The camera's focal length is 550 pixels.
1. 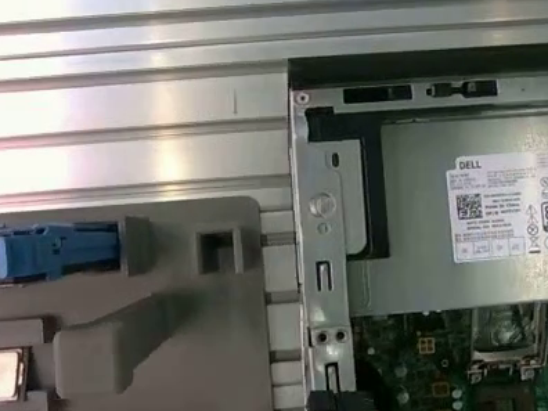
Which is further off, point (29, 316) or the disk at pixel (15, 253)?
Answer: Point (29, 316).
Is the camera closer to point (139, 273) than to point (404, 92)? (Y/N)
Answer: N.
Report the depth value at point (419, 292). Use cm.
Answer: 21.7 cm.
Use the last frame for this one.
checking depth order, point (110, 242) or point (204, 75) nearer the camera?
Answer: Point (110, 242).
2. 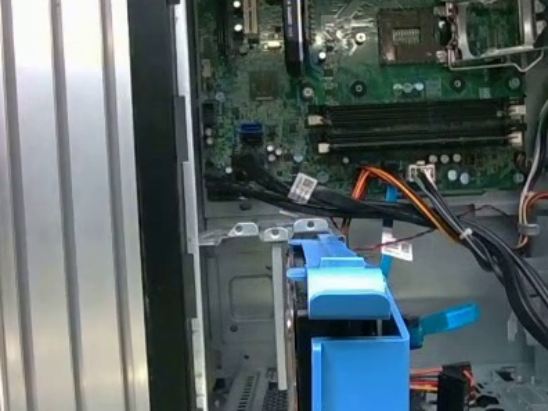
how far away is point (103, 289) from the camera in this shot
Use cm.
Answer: 44.4 cm.
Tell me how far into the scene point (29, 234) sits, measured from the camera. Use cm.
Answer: 44.7 cm.
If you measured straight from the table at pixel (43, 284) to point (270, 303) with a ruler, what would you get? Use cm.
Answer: 18.3 cm.
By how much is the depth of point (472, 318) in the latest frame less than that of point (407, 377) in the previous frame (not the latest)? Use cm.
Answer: 9.3 cm.
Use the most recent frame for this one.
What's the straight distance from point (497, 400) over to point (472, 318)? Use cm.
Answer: 16.1 cm.
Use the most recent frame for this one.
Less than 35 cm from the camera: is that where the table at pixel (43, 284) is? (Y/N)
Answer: N.
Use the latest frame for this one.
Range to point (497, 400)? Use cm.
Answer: 38.0 cm.
